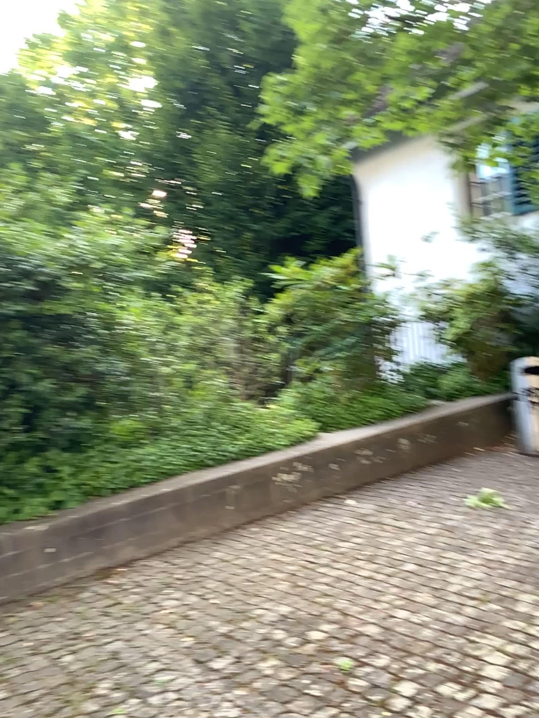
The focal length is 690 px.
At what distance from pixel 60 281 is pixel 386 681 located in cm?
299

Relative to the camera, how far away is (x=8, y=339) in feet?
13.5

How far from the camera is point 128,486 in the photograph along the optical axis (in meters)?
4.79

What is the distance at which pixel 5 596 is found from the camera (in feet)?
12.0

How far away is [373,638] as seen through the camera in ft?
9.27

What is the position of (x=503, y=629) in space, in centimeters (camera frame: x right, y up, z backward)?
(95, -110, -280)

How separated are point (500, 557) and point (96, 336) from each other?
9.49ft

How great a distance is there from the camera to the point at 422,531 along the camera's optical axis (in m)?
4.20

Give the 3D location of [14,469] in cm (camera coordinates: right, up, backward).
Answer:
(-160, -70, -435)

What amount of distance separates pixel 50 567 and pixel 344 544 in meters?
1.71

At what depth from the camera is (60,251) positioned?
13.8 feet

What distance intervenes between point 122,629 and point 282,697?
1.02 meters

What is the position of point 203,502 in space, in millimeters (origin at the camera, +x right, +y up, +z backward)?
(-468, -1026, -4933)

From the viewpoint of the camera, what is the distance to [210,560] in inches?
158

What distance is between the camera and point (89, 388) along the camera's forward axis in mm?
4775

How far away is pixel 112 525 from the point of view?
14.7ft

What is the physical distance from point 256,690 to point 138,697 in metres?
0.43

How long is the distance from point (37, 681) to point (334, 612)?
128cm
